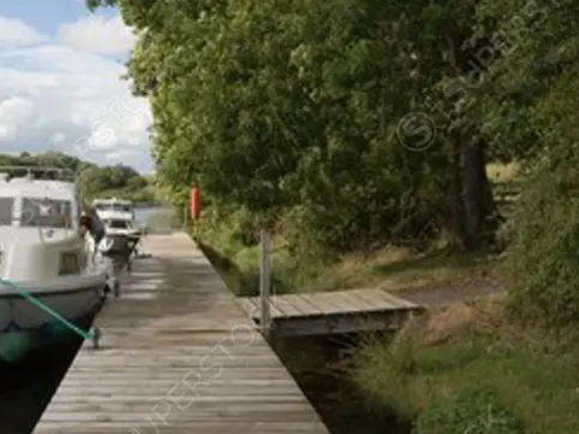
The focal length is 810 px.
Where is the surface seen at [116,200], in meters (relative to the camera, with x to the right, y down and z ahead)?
(-7.24, -0.68, 33.49)

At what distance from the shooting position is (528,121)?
8639 millimetres

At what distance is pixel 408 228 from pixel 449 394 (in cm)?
1088

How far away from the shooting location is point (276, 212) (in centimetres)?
2009

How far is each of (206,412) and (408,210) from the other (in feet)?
41.5

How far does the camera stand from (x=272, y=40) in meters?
14.1

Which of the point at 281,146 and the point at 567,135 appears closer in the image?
the point at 567,135

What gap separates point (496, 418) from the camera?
831 cm

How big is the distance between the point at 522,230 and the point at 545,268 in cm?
72

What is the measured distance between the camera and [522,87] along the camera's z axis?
8571 mm

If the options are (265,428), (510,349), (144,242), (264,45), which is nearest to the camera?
(265,428)

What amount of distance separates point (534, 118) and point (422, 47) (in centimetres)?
606

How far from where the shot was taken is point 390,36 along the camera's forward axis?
13526 mm

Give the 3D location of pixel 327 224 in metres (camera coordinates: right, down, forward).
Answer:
(0.93, 0.19, 21.07)

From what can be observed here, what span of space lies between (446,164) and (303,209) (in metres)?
4.90

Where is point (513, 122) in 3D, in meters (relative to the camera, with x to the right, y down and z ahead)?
(2.32, -1.00, 8.93)

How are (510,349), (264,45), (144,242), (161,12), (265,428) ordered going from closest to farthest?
1. (265,428)
2. (510,349)
3. (264,45)
4. (161,12)
5. (144,242)

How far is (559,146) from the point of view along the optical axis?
7814 millimetres

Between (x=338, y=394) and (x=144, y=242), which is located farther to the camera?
(x=144, y=242)

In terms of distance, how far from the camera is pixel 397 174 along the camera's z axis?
1510cm

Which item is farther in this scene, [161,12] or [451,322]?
[161,12]

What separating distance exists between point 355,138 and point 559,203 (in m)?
6.63

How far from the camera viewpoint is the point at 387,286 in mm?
15842
